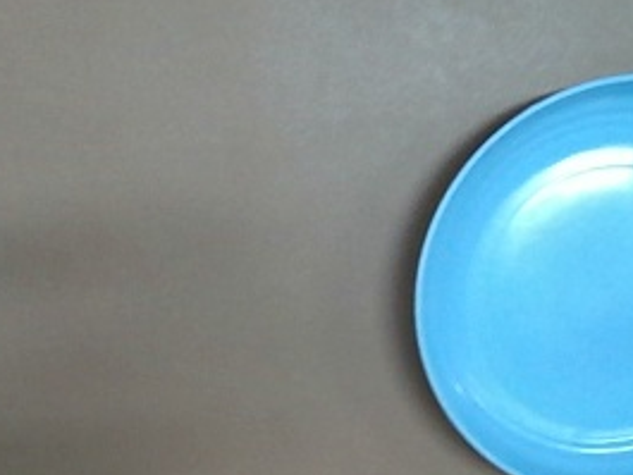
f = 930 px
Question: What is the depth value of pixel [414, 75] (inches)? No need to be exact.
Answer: Close to 17 in.

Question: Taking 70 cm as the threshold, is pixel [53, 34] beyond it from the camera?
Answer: No

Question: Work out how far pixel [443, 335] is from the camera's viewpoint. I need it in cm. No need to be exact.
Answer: About 44 cm from the camera.

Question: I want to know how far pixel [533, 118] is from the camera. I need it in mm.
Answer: I'd estimate 429 mm.

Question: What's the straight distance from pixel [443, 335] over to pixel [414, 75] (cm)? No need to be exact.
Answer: Roughly 12 cm in a straight line.

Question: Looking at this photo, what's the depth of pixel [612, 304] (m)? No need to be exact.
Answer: Somewhere near 0.46 m.

